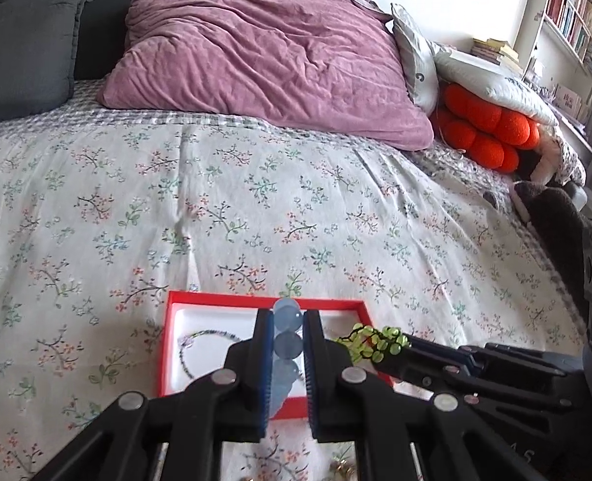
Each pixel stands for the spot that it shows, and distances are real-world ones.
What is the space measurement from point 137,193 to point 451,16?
1439 mm

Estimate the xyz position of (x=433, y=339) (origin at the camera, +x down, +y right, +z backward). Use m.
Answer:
(0.118, 0.166, -0.321)

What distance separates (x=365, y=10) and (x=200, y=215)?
84.0cm

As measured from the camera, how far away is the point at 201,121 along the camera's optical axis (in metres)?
0.485

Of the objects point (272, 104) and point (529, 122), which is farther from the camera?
point (529, 122)

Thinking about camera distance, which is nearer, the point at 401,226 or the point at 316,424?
the point at 316,424

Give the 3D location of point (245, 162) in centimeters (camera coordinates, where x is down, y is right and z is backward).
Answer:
(-11.3, -7.3, -42.4)

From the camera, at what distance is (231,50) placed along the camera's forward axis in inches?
21.02

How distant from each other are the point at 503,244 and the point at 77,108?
0.929 metres

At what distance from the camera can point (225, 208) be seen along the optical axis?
1.222 ft

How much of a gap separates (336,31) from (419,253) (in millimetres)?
588

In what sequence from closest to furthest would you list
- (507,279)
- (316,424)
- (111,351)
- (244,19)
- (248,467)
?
(316,424)
(248,467)
(111,351)
(507,279)
(244,19)

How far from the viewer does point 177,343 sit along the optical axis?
21.0 cm

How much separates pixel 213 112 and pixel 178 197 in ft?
0.939

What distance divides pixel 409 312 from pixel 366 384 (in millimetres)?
307

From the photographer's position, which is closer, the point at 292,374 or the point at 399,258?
the point at 292,374

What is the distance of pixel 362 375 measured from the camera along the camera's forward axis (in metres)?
0.079

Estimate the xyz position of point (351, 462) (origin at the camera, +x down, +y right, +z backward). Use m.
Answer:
(0.191, 0.049, -0.205)

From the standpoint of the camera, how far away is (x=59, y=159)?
0.332 m

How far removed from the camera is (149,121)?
1.470 feet

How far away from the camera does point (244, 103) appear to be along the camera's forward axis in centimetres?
56.3

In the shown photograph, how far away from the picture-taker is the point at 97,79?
0.677 metres

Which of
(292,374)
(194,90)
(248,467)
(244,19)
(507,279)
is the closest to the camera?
(292,374)
